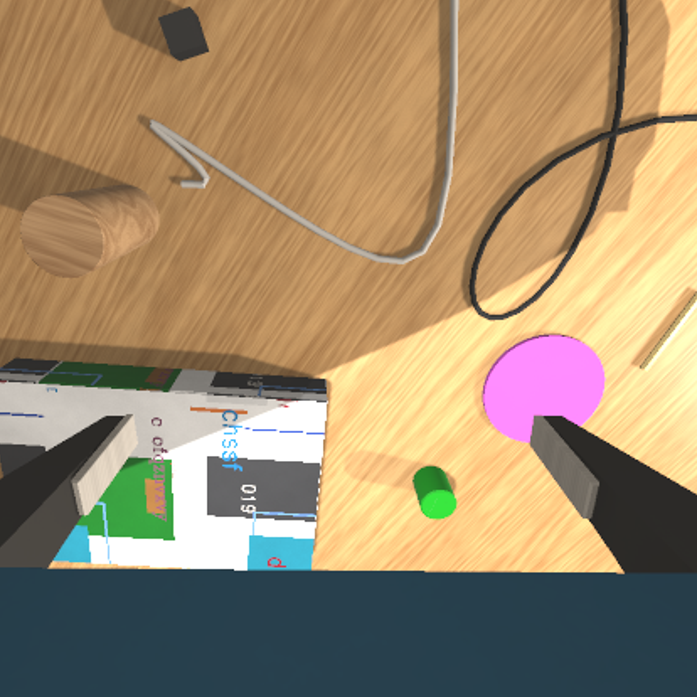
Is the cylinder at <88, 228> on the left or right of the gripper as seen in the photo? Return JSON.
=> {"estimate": "left"}
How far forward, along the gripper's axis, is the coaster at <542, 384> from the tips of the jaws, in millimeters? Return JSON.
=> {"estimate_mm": 223}
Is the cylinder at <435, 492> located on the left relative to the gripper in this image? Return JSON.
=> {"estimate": false}
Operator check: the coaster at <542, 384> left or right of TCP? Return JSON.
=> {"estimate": "right"}
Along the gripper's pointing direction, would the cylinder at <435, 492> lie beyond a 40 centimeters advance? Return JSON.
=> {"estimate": false}
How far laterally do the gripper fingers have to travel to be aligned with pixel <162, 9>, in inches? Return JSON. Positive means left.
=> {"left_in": 3.8}
